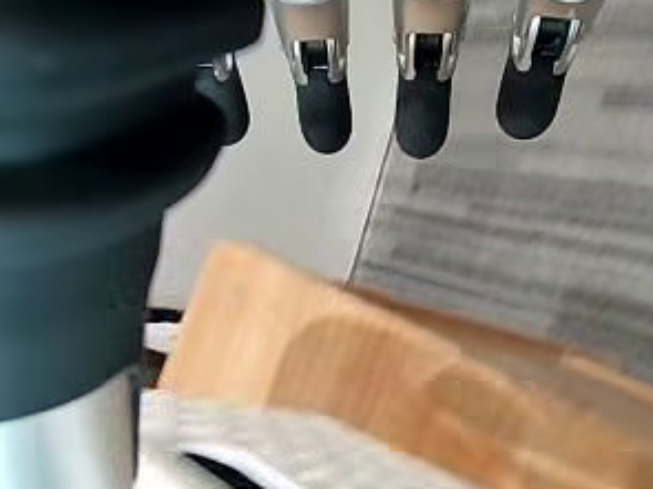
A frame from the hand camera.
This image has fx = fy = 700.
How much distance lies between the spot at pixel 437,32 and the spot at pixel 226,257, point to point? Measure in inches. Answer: The spot at pixel 226,257 lies at a distance from the spot at pixel 437,32 of about 7.2 inches.
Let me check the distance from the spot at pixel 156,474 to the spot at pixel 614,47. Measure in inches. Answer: A straight line from the spot at pixel 156,474 to the spot at pixel 614,47 would be 24.7 inches long.
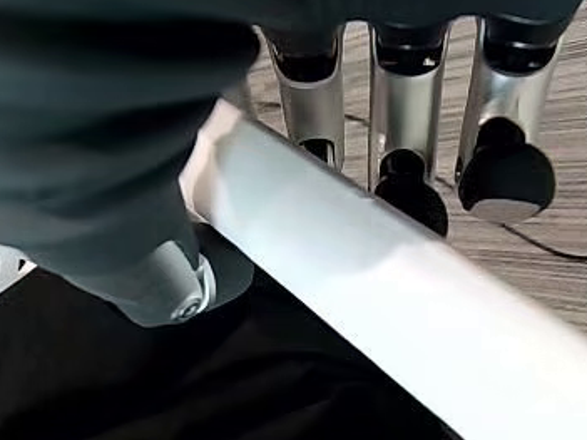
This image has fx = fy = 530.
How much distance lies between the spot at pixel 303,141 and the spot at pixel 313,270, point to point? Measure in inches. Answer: The spot at pixel 313,270 lies at a distance from the spot at pixel 303,141 of about 1.6 inches.
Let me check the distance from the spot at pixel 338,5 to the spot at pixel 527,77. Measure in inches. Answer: A straight line from the spot at pixel 338,5 to the spot at pixel 527,77 would be 2.5 inches long.
